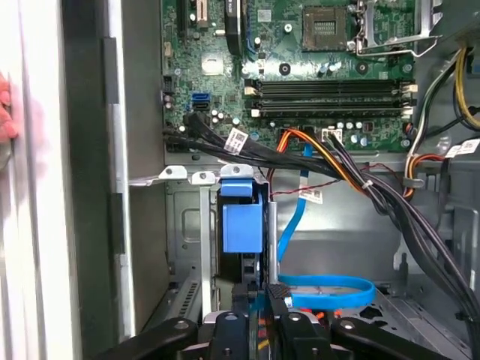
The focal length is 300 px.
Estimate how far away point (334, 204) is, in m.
0.32
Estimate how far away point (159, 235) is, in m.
0.29
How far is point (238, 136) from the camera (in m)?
0.23
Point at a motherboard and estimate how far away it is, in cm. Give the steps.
Position in the image: (268, 67)
Edges: (163, 76), (412, 76)
Apparent size = 412 - 163 = 249 px
True size ~ 24.5 cm
Depth = focal length * true size / apparent size = 300 * 24.5 / 249 = 29.5 cm
